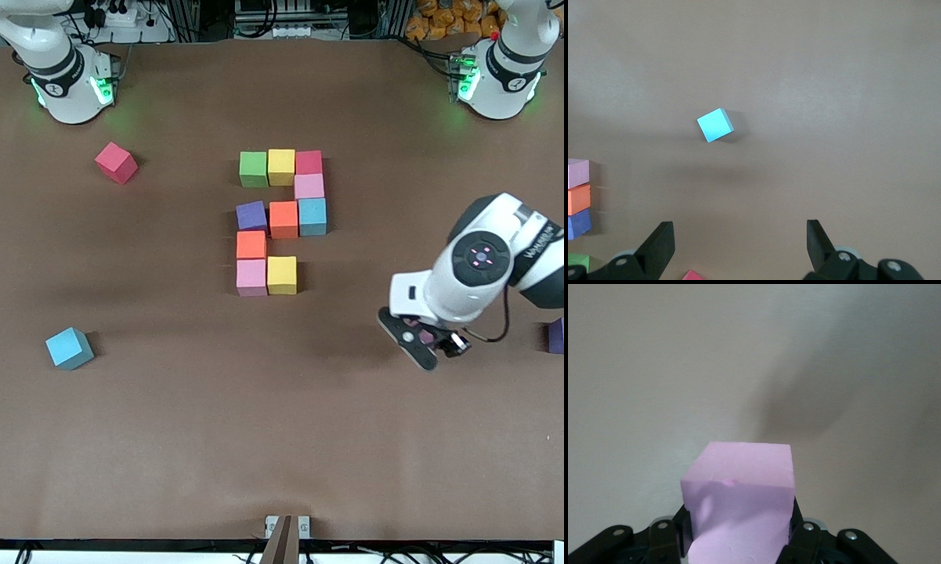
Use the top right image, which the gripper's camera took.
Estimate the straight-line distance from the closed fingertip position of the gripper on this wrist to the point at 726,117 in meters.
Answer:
0.39

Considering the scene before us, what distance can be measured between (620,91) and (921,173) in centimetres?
79.0

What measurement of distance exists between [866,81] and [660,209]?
2.025ft

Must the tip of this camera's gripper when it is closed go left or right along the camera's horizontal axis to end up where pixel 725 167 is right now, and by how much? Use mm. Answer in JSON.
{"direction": "left", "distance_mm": 66}

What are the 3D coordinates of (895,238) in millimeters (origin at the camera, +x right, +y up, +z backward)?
(359, -251, -576)

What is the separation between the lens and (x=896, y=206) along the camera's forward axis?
56.7 centimetres

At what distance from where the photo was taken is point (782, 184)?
576 mm

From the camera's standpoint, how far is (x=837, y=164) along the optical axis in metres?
0.56

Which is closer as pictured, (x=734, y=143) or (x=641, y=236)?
(x=734, y=143)

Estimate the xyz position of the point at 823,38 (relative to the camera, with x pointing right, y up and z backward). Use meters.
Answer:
(0.162, 0.246, -0.537)

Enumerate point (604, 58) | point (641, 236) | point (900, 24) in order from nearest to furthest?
point (900, 24) < point (604, 58) < point (641, 236)

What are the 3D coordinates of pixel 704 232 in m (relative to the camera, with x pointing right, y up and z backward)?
(-0.136, -0.246, -0.600)

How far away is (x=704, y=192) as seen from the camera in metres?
0.59

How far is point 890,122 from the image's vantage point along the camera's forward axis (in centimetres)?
54.8

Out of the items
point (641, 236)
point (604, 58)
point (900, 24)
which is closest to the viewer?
point (900, 24)

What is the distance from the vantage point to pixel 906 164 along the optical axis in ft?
1.82

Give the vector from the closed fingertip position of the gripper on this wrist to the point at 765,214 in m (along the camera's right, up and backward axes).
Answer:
(0.035, -0.133, -0.423)

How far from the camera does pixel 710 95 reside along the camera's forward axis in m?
0.56

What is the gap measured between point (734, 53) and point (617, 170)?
1.421ft

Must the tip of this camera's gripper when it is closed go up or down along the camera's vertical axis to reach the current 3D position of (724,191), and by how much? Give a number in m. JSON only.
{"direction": "down", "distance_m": 0.072}

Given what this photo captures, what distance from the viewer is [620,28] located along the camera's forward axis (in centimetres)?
55.9

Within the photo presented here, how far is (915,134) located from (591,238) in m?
0.90

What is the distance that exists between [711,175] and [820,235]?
0.48 metres

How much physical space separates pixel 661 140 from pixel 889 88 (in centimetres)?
58.0

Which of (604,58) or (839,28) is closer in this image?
(839,28)

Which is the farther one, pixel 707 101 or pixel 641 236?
pixel 641 236

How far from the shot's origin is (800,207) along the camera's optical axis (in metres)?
0.58
